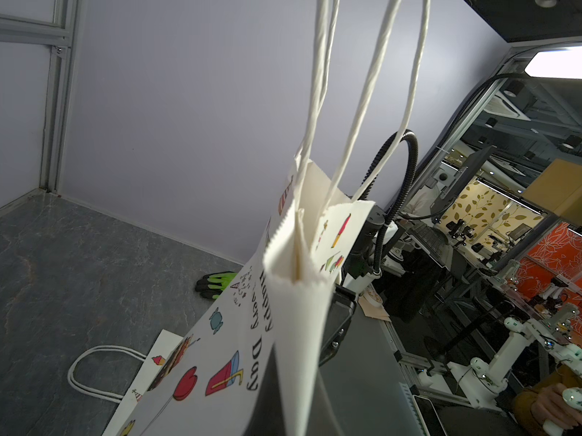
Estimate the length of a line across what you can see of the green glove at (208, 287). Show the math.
True size ≈ 9.2 cm
Endpoints: (201, 296), (223, 271)
Apparent size = √((223 - 201)² + (296 - 271)²) = 33 px
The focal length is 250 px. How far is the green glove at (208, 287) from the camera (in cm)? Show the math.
Distance from the camera = focal length · true size / apparent size = 250 · 9.2 / 33 = 69.7 cm
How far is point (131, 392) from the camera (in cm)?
44.0
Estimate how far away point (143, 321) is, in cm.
54.9
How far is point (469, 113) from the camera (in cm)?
71.4
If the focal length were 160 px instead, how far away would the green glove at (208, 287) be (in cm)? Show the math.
Distance from the camera = focal length · true size / apparent size = 160 · 9.2 / 33 = 44.6 cm
